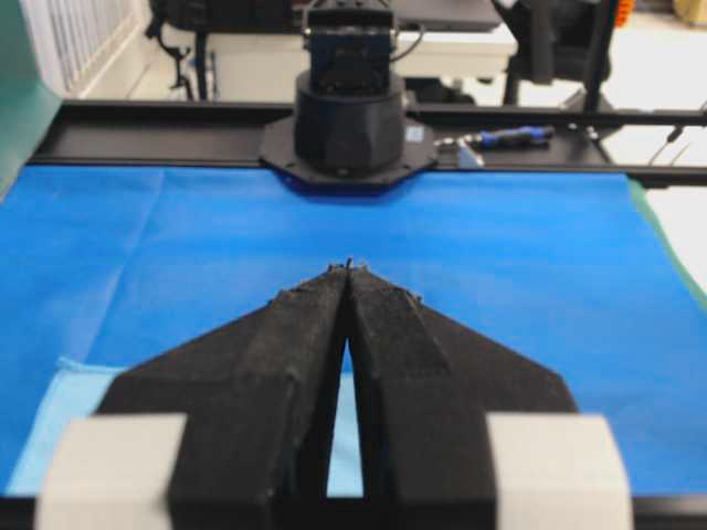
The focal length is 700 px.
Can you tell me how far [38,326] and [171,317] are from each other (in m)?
0.108

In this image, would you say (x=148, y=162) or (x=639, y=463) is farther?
(x=148, y=162)

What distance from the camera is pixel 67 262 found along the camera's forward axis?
25.49 inches

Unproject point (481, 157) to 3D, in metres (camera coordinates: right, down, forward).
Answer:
(0.168, -0.124, 0.842)

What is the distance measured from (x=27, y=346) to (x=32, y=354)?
14 mm

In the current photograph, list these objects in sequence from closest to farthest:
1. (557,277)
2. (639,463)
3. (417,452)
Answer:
(417,452) → (639,463) → (557,277)

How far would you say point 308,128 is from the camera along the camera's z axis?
0.746m

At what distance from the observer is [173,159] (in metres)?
0.821

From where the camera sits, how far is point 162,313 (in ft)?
1.907

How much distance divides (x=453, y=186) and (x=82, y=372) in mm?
451

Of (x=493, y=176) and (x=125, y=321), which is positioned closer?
(x=125, y=321)

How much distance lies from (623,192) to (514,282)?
232 millimetres

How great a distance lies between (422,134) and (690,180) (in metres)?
0.311

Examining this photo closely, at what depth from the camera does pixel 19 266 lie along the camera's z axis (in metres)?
0.636

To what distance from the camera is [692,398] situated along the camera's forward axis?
50.7 centimetres

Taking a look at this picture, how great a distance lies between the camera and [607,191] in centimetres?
78.2

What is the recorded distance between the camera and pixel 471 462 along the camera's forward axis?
6.8 centimetres

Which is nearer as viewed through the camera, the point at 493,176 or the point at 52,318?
the point at 52,318

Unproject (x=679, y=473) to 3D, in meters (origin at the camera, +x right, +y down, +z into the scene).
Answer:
(0.219, 0.137, 0.451)

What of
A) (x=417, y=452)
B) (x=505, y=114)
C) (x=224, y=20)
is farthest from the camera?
(x=224, y=20)

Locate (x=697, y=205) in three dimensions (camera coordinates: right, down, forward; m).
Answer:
(0.396, -0.061, 0.777)

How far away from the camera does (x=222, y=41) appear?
1.354 metres

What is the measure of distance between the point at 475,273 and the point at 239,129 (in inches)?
15.72
